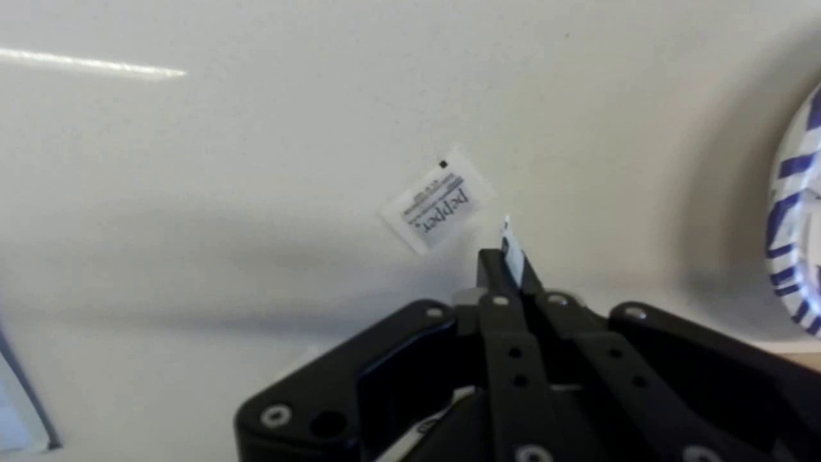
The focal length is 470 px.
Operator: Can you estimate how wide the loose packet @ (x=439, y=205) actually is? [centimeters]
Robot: 2.6 cm
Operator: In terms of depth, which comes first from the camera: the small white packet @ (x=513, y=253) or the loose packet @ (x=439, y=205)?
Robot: the small white packet
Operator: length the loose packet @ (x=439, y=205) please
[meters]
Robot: 0.041 m
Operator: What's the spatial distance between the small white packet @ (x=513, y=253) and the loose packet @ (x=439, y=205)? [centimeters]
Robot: 3.8 cm
